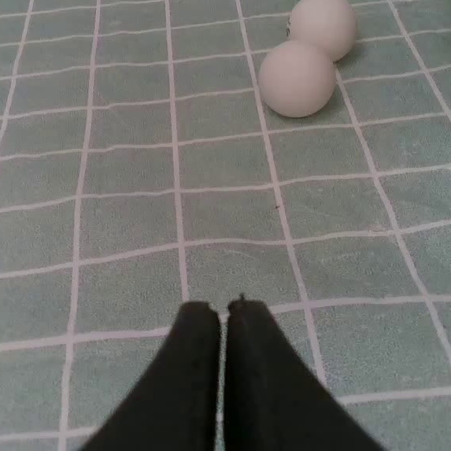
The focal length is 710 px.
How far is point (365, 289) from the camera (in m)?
0.29
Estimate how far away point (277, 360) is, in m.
0.09
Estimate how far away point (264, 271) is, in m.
0.30
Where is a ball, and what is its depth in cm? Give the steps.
Location: (320, 20)
Edge pixels: (294, 6), (355, 38)
Apparent span = sqrt((355 - 294)^2 + (38 - 6)^2) = 69 px
Physical span: about 3.9 cm
Distance = focal length * physical span / apparent span = 710 * 3.9 / 69 = 40.1 cm
